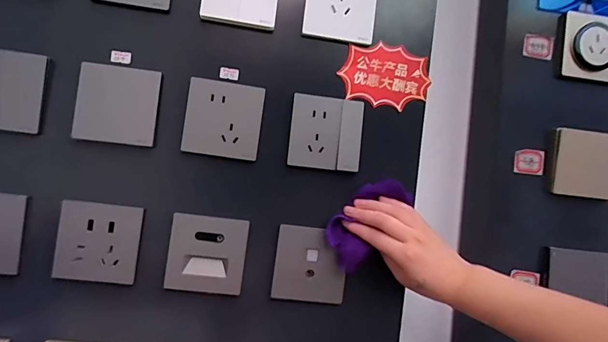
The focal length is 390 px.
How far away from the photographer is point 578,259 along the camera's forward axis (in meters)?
0.514

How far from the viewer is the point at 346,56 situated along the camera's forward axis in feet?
1.529

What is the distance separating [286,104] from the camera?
1.488ft

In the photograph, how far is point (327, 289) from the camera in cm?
45.7

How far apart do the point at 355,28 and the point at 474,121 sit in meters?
0.233

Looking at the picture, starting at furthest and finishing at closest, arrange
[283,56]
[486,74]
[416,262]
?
[486,74] > [283,56] > [416,262]

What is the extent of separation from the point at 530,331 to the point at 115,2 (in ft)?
1.786

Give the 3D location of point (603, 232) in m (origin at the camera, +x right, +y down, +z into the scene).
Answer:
(0.412, 0.085, 0.533)

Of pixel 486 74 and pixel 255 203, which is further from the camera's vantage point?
pixel 486 74

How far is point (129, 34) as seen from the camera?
1.428 ft

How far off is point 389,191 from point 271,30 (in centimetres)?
23.5

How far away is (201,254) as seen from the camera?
439 mm

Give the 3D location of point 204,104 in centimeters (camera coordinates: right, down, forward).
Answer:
(-11.3, -7.6, 44.1)

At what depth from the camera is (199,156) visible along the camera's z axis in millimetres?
443

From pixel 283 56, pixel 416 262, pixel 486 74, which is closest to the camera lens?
pixel 416 262

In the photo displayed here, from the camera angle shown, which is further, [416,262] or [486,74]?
[486,74]

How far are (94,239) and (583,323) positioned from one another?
0.488m

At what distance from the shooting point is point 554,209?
0.528m

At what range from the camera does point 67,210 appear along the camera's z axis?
0.420 m

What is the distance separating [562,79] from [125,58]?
0.549 metres

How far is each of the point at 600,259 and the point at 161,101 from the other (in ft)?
1.932

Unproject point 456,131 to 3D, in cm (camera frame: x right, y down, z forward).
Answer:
(23.5, -6.1, 59.5)

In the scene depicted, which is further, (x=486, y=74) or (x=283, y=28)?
(x=486, y=74)
